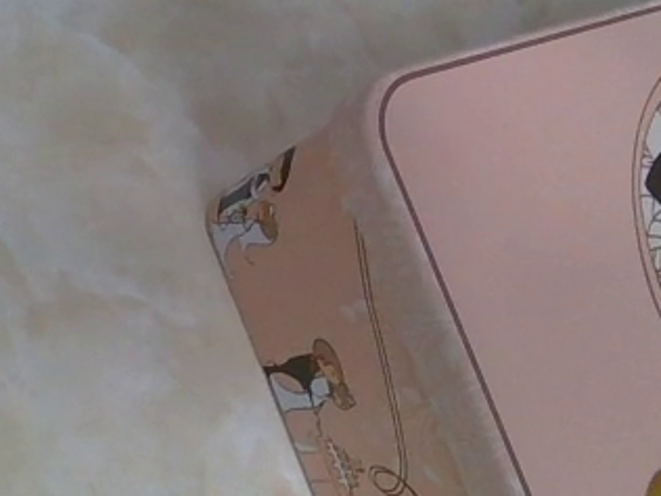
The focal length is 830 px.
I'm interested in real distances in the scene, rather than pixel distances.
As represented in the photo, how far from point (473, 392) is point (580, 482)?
0.031 metres

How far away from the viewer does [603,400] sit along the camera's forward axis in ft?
0.617

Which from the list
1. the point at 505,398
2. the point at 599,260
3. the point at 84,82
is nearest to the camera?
the point at 505,398

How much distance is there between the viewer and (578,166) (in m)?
0.201

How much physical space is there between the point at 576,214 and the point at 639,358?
0.116ft

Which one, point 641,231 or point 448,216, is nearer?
point 448,216

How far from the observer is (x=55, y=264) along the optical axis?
0.213m

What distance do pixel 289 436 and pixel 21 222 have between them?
9.6 centimetres

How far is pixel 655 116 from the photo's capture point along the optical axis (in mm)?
221

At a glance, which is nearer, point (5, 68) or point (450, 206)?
point (450, 206)

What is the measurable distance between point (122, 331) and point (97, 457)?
33 mm

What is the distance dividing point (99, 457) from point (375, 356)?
7.7 centimetres

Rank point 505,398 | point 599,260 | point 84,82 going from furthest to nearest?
1. point 84,82
2. point 599,260
3. point 505,398

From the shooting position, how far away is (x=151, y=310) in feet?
0.738

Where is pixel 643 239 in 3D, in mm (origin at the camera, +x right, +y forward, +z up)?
(74, 207, 2)

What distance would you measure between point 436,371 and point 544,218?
0.145ft

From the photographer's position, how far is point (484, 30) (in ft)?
1.057

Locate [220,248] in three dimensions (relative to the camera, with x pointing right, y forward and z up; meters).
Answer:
(-0.032, 0.236, 0.000)

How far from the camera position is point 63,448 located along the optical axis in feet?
0.671

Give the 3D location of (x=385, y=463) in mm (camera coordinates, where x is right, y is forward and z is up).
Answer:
(13, 204, -52)

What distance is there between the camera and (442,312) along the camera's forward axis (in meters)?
0.171

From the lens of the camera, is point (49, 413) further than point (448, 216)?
Yes

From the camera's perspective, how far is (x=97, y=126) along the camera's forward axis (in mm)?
227
